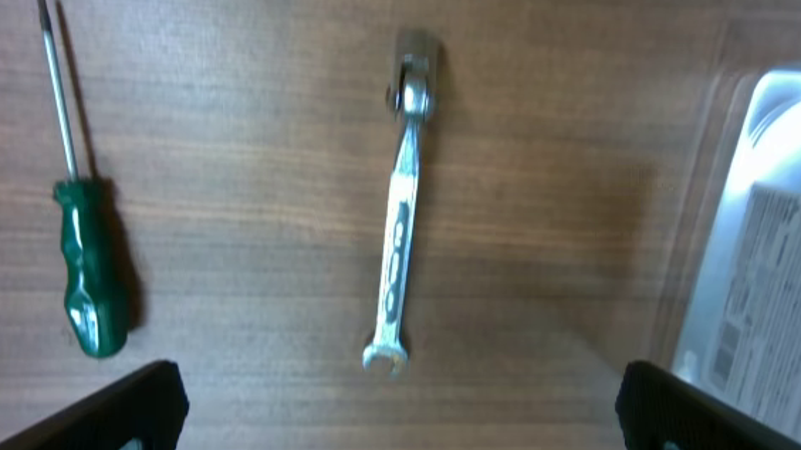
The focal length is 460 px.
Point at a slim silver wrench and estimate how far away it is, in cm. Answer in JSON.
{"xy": [409, 97], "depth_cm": 15.0}
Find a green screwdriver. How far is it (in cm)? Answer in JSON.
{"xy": [97, 295], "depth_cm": 17.9}
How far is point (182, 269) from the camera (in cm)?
19.4
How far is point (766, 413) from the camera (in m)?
0.15
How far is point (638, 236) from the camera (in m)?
0.20
